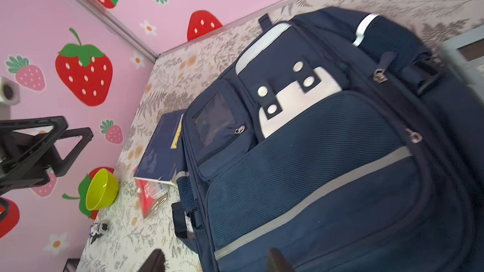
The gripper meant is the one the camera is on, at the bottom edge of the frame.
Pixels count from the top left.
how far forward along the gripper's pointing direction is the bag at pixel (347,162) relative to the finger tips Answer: 11.1 cm from the fingertips.
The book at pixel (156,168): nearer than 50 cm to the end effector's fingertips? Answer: yes
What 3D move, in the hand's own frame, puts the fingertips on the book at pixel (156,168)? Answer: Go 13.2 cm to the left, 19.1 cm down and 35.6 cm forward.
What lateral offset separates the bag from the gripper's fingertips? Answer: Probably 13.1 cm to the right.
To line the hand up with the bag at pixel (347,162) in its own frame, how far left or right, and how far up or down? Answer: In the gripper's own frame, pointing the fingers straight at the bag at pixel (347,162) calls for a shift of 13.1 cm to the right and 2.2 cm down.
